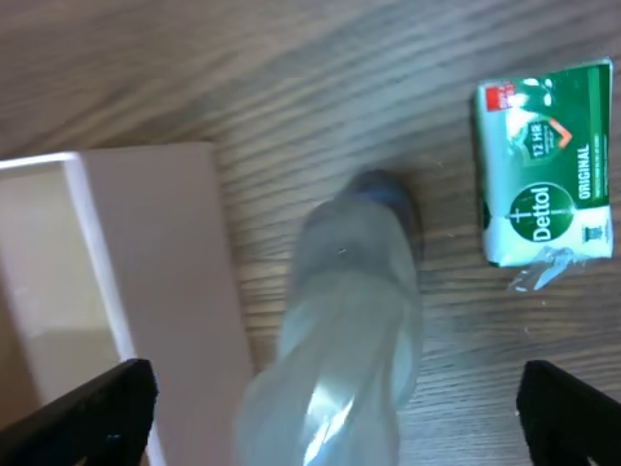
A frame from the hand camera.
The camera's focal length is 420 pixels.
Question: What distance is the point at (x=397, y=38) from the camera at?
A. 0.342 meters
B. 0.551 meters
C. 0.212 meters
D. 0.131 meters
Answer: C

Question: Is it the case that the point at (x=287, y=281) lies farther from the camera than the box wall at (x=166, y=259)?
A. No
B. Yes
Answer: B

Question: How far is the soap at (x=545, y=163) from me, looking through this camera?
A. 0.111 meters
B. 0.183 meters
Answer: B

Question: Please report the distance between the lens and the point at (x=538, y=99).
A. 0.799 meters
B. 0.379 meters
C. 0.180 meters
Answer: C

Question: Q: distance between the point at (x=207, y=430) and the point at (x=538, y=99)?
A. 0.352 meters
B. 0.141 meters
C. 0.555 meters
D. 0.223 meters
Answer: D

Question: How far is the point at (x=441, y=201) from where the picture was taken?
A. 2.085 meters
B. 0.225 meters
C. 0.993 meters
D. 0.473 meters
Answer: B

Question: What's the depth of the point at (x=40, y=288) in this frame?
A. 0.140 meters
B. 0.308 meters
C. 0.064 meters
D. 0.029 meters
Answer: B

Question: Estimate how far from the lens the point at (x=113, y=373) is.
A. 0.086 meters
B. 0.396 meters
C. 0.184 meters
Answer: A

